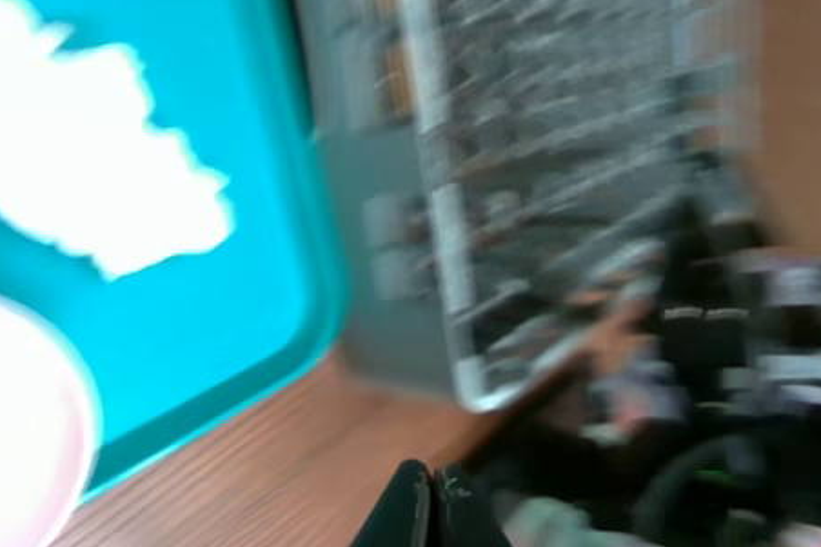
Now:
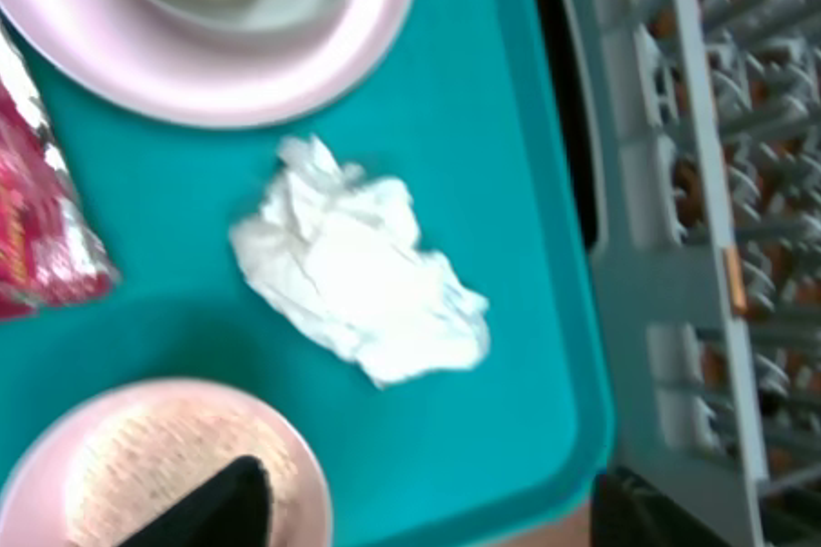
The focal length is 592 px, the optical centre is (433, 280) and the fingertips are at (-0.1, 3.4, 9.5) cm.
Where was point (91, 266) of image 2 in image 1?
out of view
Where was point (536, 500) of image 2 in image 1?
[282, 363]
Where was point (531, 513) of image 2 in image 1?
[279, 375]
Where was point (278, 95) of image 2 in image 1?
out of view
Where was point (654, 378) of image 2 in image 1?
[370, 246]
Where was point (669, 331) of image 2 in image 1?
[381, 203]
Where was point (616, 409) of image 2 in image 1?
[337, 277]
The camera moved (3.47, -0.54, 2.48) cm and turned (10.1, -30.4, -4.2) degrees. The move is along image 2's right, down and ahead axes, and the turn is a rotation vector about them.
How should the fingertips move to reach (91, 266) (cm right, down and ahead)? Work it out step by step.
Same point in image 1: out of view, so can't triangulate
Depth by eye ≈ 24.8 cm
Right of the camera ≈ -14.5 cm
Down from the camera ≈ -0.6 cm
Offset = (right, down, depth) - fingertips = (-14.5, -0.6, 24.8) - (-0.1, 3.4, 9.5) = (-14.4, -4.0, 15.3) cm
Between the fingers? no
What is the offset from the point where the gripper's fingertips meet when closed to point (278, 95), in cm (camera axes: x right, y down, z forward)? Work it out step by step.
Same point in image 1: out of view, so can't triangulate
Depth by eye ≈ 27.3 cm
Right of the camera = (x - centre x) × depth / focal length = (278 - 433) × 27.3 / 592 = -7.1 cm
Down from the camera = (y - centre y) × depth / focal length = (95 - 280) × 27.3 / 592 = -8.5 cm
Offset = (right, down, depth) - fingertips = (-7.1, -8.5, 27.3) - (-0.1, 3.4, 9.5) = (-7.0, -11.9, 17.8) cm
Between the fingers? no
